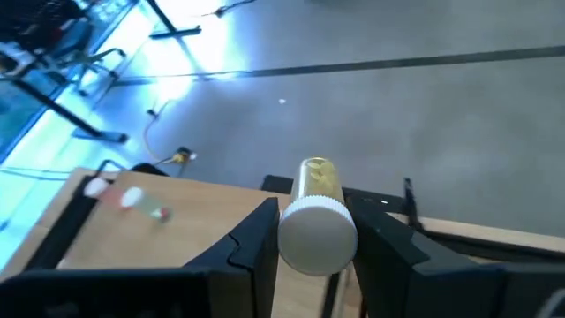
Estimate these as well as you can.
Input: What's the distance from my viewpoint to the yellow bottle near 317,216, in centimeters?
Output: 8.5
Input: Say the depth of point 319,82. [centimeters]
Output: 184.4
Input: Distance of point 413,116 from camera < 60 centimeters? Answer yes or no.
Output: no
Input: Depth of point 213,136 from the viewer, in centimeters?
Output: 192.8
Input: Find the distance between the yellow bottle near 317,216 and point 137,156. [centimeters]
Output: 231.8
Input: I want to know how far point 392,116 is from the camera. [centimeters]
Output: 151.3
